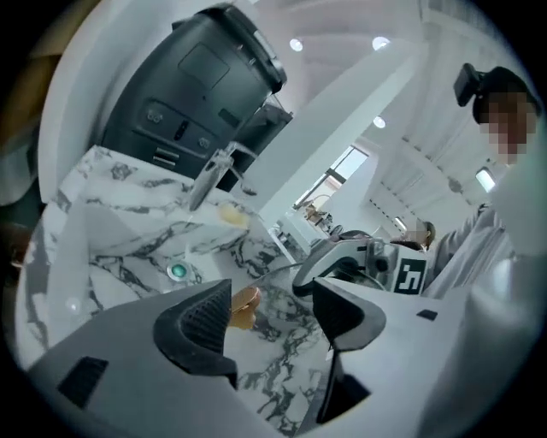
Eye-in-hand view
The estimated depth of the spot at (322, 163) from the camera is 58.2 cm.
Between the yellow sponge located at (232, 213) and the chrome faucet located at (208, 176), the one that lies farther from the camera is the yellow sponge.
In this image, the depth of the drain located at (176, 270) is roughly 25.6 cm.
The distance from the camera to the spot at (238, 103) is 45.3 cm.
